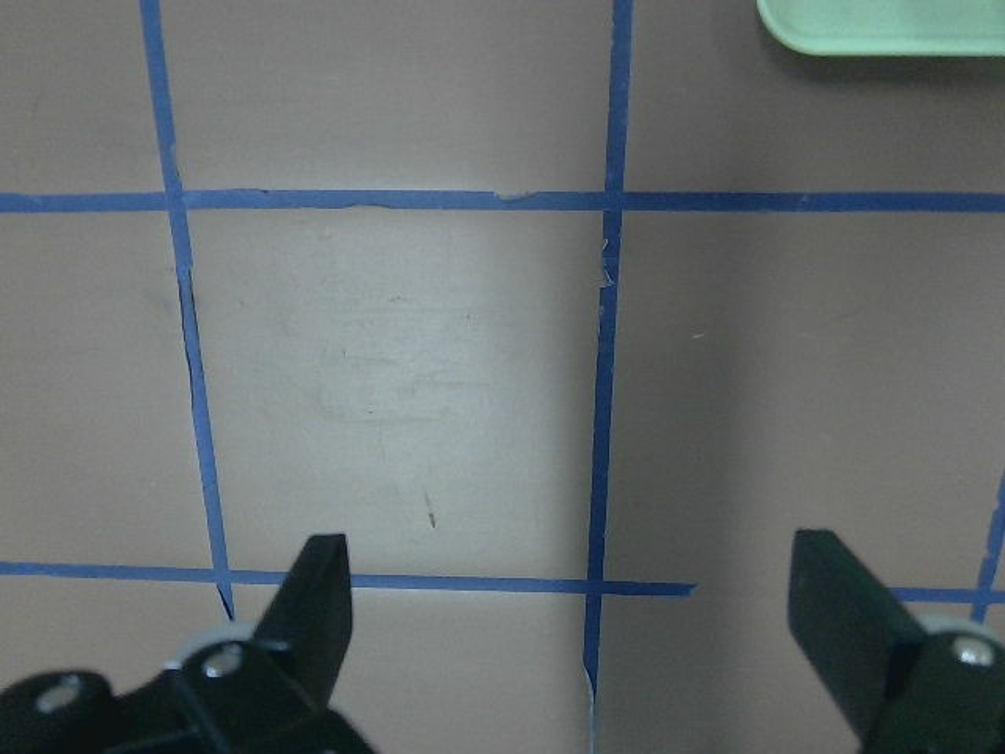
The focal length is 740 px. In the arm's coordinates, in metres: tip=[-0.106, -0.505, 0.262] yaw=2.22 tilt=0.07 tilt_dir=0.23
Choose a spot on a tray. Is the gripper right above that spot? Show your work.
Tray: at (878, 24)
Where the gripper would land: (558, 318)
Offset right in the image ≈ 0.159 m
Offset up in the image ≈ 0.147 m
Image right, in the arm's axes = (cos(yaw), sin(yaw)) = (cos(2.22), sin(2.22)) = (-0.605, 0.797)
Image up, in the arm's axes = (-sin(yaw), cos(yaw)) = (-0.797, -0.605)
Move = offset right × image right + offset up × image up = 0.159 × (-0.605, 0.797) + 0.147 × (-0.797, -0.605) = (-0.213, 0.038) m
Target = tip + move = (-0.106, -0.505) + (-0.213, 0.038) = (-0.319, -0.467) m
Distance to move = √((-0.213)² + 0.038²) = 0.216 m
Lined up (within 0.02 m)? 0.216 ≥ 0.02, so no
